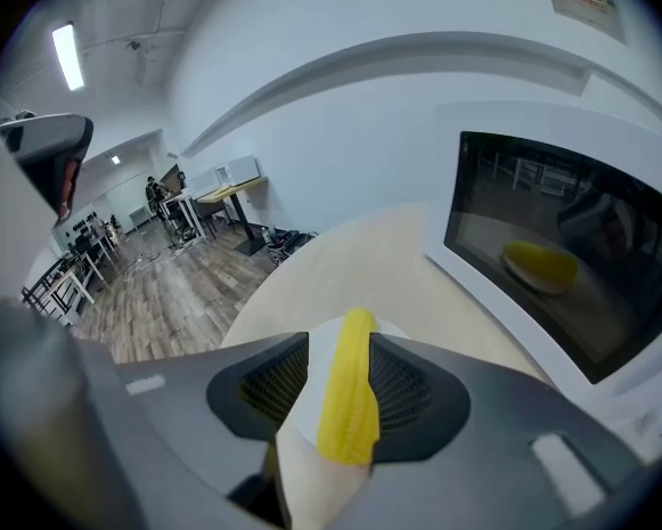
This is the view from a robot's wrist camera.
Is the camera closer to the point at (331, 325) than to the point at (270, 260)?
yes
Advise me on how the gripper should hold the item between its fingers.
Gently but firmly, around the middle.
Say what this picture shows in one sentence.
A wide-angle view shows a robotic gripper at a yellow corn cob over a white plate, next to a white appliance with a dark glass door.
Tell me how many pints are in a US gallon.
Eight pints.
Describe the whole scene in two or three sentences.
A gripper with black textured fingertips is around a yellow corn cob above a white plate on a pale, round-edged table. A white appliance with a dark, reflective door stands on the right. Behind them is a white-walled room with a wood-look floor, desks, equipment and ceiling lights.
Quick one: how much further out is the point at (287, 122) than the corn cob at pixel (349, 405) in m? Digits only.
0.96
